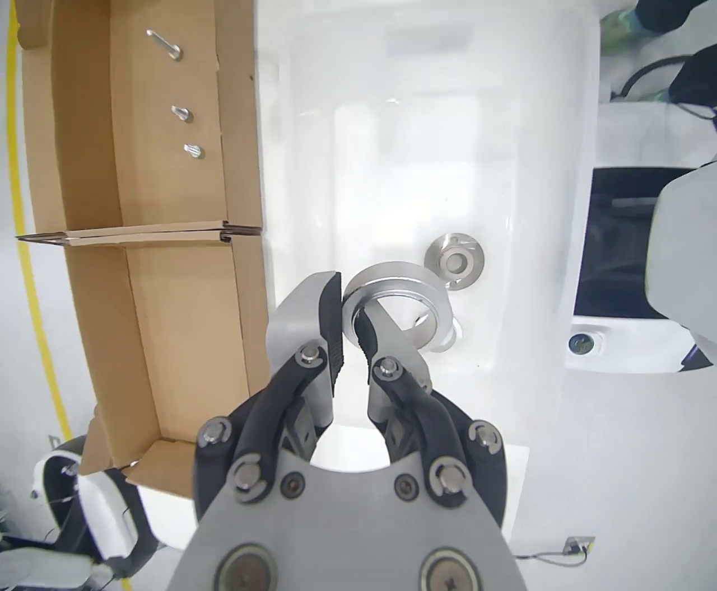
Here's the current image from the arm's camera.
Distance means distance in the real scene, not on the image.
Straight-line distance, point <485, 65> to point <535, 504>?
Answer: 146.3cm
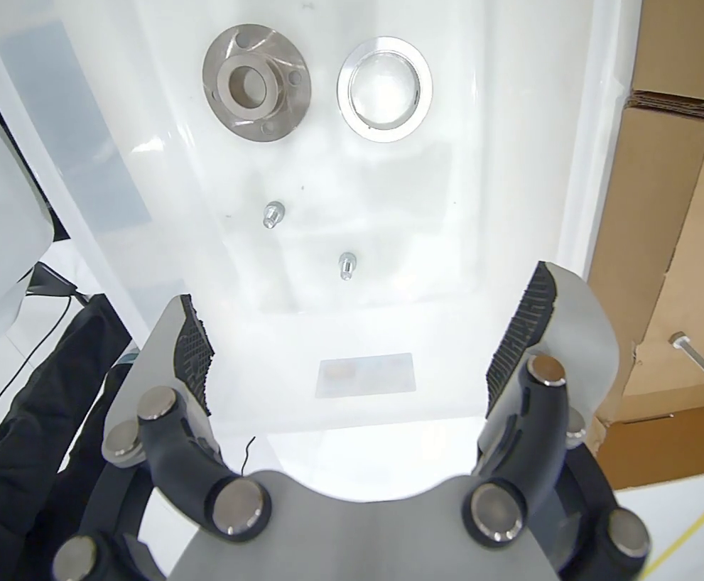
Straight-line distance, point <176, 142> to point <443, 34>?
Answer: 16.1cm
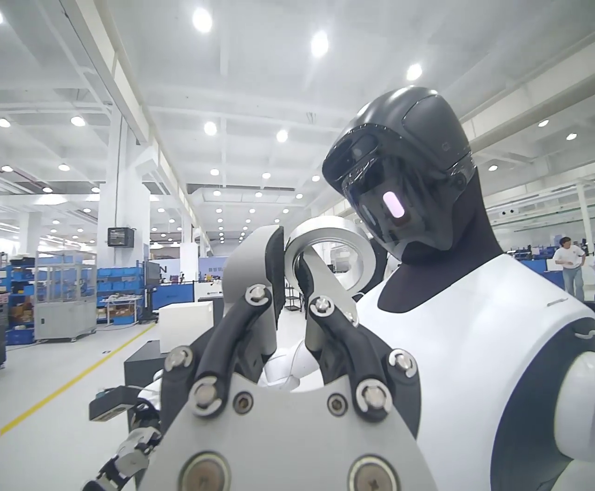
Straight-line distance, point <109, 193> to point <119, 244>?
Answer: 128.2cm
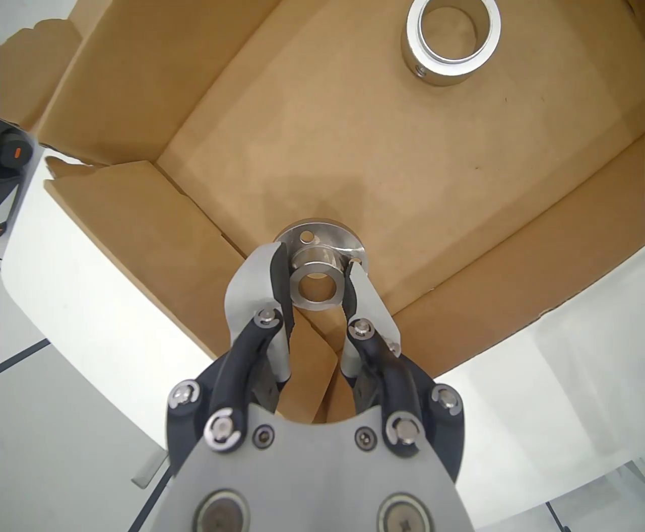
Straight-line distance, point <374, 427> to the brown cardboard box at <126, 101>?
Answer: 19.7cm
